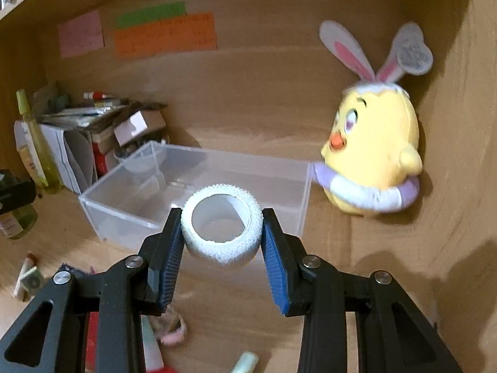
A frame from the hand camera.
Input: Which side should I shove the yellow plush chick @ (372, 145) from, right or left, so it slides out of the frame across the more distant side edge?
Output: right
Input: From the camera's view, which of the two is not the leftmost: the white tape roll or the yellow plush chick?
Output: the yellow plush chick
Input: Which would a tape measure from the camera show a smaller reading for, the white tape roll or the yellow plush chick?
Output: the white tape roll
